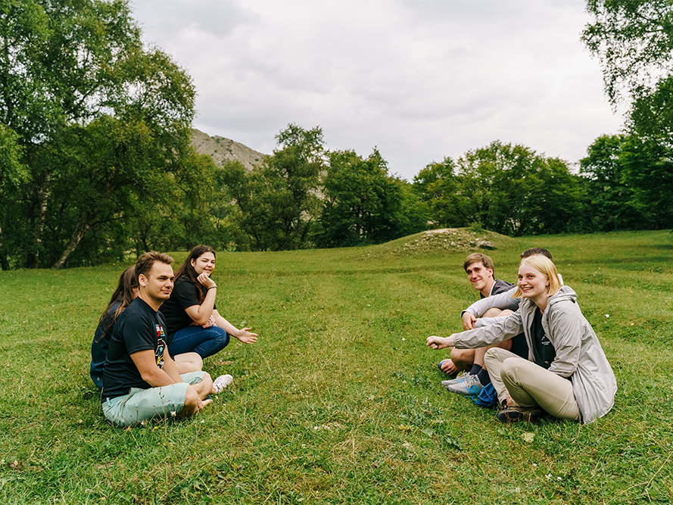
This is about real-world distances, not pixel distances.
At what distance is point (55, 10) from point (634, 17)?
34.7 meters

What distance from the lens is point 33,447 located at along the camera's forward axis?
13.6ft

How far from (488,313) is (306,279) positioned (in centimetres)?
1529

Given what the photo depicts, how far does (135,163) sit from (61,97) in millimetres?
5564

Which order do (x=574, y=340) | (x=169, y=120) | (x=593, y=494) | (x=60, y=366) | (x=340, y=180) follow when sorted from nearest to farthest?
(x=593, y=494) → (x=574, y=340) → (x=60, y=366) → (x=169, y=120) → (x=340, y=180)

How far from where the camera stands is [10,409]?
514 centimetres

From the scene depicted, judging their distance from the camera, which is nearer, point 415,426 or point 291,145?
point 415,426

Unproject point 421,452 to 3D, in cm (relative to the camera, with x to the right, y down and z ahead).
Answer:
(84, 198, 396)

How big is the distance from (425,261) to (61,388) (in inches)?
940

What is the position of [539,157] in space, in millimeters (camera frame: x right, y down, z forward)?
(26982, -12679, 53136)

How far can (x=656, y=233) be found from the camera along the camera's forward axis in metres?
39.4

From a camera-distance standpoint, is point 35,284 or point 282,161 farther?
point 282,161

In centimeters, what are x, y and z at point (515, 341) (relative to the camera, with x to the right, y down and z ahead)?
(241, 119, 537)

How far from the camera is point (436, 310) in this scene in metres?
11.9

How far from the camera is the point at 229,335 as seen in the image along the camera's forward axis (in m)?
7.39

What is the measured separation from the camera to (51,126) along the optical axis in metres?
23.2

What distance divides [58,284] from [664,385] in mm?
21755

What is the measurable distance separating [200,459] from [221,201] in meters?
62.3

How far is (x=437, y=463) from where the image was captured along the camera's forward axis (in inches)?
150

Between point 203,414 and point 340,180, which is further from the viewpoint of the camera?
point 340,180

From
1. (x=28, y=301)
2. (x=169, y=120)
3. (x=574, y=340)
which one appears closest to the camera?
(x=574, y=340)

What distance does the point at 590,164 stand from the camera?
189ft

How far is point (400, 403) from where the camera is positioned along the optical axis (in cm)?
515
